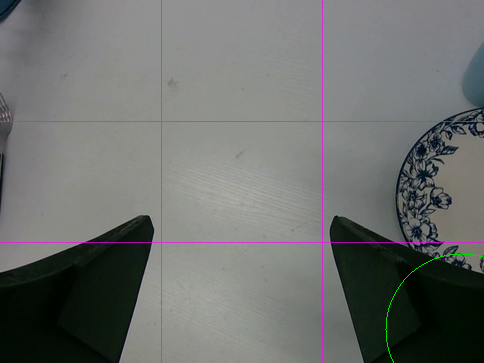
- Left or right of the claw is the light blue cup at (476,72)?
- right
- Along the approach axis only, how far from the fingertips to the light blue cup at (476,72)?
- about 21.6 cm
